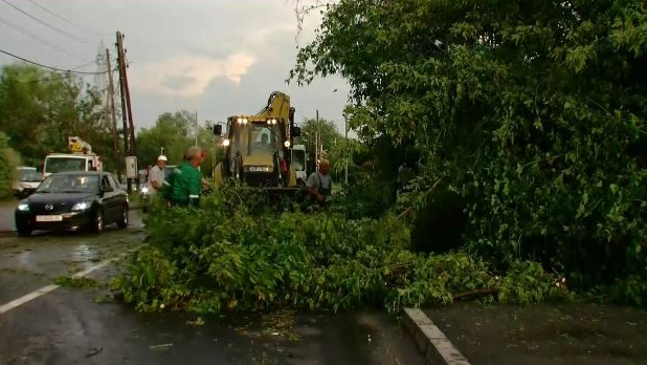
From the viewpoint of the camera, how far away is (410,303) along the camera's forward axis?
278 inches

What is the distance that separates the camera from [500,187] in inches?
311

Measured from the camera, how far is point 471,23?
8.84 metres

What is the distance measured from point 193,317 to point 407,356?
2.52 m

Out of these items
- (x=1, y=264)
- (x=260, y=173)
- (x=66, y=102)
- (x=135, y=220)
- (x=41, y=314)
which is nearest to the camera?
(x=41, y=314)

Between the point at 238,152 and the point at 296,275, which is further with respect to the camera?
the point at 238,152

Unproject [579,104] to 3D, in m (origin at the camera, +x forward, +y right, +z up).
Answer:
(7.49, 2.98, 0.91)

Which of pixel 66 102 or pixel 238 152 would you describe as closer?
pixel 238 152

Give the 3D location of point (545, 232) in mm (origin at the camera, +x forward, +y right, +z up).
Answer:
(7566, 2613, -584)

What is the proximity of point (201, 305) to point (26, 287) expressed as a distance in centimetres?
289

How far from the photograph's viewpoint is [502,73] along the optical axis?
26.6ft

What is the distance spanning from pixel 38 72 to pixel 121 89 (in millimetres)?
30280

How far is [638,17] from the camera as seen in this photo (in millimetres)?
6945

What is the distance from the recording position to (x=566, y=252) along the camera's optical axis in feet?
26.2

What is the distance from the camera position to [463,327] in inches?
242

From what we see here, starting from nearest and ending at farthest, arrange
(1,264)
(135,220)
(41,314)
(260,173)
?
(41,314), (1,264), (260,173), (135,220)

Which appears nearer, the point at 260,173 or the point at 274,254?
the point at 274,254

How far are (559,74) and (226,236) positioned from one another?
173 inches

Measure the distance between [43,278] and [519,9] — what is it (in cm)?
763

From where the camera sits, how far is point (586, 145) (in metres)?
7.44

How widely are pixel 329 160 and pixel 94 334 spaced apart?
4.25 m

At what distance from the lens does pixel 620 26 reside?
7031 millimetres

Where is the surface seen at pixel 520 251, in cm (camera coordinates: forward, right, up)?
(813, 249, -87)
